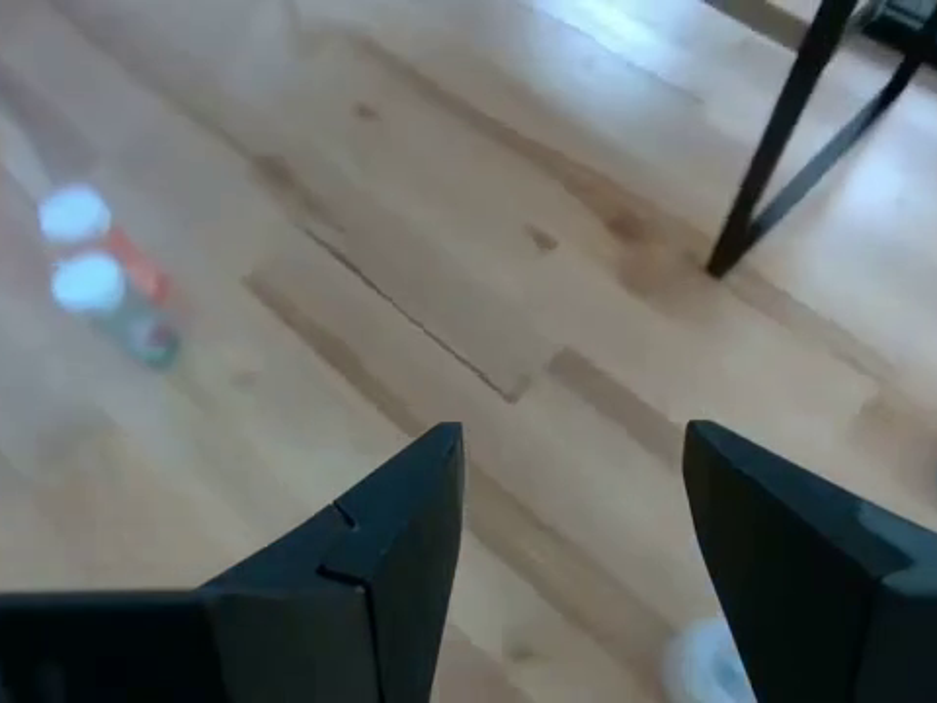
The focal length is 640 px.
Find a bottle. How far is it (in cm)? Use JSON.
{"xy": [92, 291], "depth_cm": 26.0}
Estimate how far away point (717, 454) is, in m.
0.091
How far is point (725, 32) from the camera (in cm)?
42.6
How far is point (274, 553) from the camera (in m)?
0.064
